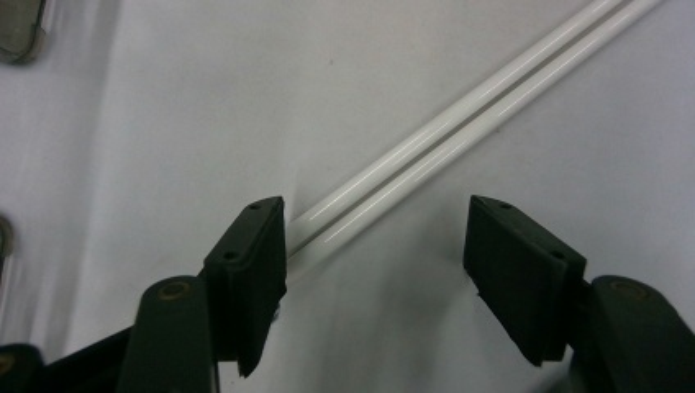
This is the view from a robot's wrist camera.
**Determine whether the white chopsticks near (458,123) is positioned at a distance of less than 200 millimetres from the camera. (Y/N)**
Y

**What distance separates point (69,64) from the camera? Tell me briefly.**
Estimated at 122 millimetres.

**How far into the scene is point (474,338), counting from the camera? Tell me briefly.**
Point (474,338) sits about 110 millimetres away.

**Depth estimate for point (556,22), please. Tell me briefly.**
About 109 millimetres.

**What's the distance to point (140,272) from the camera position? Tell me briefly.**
About 119 millimetres.

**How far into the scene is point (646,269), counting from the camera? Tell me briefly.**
Depth: 106 millimetres.

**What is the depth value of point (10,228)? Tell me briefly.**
122 millimetres from the camera.

